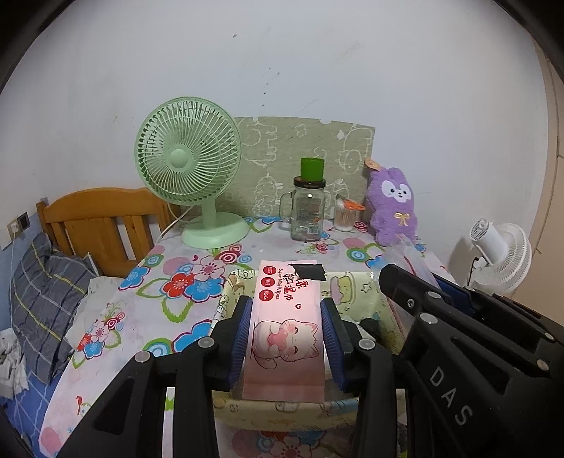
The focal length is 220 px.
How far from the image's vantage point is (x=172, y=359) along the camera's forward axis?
0.227 ft

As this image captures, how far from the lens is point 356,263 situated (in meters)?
0.428

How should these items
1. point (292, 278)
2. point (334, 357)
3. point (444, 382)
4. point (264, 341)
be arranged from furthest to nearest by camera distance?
point (292, 278)
point (264, 341)
point (334, 357)
point (444, 382)

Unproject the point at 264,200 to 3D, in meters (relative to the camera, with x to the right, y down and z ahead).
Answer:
(-0.055, -0.130, 0.603)

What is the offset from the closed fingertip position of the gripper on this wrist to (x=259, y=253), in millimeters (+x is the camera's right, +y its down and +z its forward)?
(-52, -20, 325)

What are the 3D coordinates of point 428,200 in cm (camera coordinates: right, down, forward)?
(47.0, -14.9, 58.1)

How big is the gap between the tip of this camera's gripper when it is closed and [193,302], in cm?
24.7

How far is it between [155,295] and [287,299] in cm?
31.0

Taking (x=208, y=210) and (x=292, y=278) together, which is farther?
(x=208, y=210)

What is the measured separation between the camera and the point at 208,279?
1.220 ft

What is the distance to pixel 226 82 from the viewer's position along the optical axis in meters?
0.431

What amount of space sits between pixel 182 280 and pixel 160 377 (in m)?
0.335

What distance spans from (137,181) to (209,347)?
69.5 cm

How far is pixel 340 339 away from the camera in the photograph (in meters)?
0.079

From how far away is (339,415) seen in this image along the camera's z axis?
0.115 metres

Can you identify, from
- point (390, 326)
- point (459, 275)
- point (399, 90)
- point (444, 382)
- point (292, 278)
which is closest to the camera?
point (444, 382)

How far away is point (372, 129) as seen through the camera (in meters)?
0.491

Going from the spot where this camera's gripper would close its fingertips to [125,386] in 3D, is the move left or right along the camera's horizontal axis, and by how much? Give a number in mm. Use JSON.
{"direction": "left", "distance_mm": 53}

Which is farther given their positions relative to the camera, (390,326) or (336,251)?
(336,251)

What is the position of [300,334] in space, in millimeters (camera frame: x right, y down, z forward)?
(8, 46, 105)

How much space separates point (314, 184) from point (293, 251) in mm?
148

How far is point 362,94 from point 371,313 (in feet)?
1.736

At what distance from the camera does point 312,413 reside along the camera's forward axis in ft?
0.363

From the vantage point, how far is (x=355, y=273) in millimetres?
240

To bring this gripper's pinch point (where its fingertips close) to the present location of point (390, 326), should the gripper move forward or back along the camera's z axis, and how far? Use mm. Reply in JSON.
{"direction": "forward", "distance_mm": 82}

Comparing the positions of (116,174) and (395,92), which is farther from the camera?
(116,174)

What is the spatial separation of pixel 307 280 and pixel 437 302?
7.8 cm
